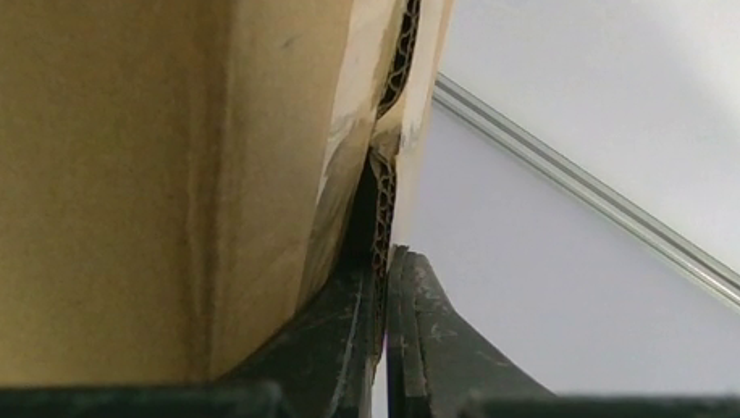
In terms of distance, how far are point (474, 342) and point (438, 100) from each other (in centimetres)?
86.4

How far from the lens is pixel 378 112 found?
4.54 inches

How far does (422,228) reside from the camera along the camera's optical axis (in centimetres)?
89.7

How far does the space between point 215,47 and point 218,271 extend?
0.030 m

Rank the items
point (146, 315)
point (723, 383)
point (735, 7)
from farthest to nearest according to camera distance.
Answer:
point (723, 383)
point (735, 7)
point (146, 315)

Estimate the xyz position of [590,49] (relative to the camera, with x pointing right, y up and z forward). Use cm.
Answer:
(23.2, 16.8, 71.1)

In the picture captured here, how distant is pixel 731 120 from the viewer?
2.210 ft

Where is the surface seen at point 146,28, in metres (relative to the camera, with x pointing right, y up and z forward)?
(-0.024, 0.019, 0.073)

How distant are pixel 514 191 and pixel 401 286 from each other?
837 mm

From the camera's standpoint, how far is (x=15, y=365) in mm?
109

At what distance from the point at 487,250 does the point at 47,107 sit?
84.2 cm

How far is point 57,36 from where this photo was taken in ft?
0.253

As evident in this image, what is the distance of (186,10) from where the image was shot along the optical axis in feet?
0.233

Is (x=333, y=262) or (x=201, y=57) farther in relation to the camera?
(x=333, y=262)

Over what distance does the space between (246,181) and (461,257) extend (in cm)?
82.2

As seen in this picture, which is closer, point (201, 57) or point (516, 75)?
point (201, 57)

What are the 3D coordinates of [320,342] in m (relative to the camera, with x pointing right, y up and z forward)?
(-0.006, -0.017, 0.090)

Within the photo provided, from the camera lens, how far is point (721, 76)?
0.633 meters

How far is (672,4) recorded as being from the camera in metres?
0.596

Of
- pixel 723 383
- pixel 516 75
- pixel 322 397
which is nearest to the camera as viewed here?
pixel 322 397

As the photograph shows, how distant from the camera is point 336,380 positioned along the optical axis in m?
0.077

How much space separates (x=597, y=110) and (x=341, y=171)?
2.421ft

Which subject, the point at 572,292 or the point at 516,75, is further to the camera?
the point at 572,292
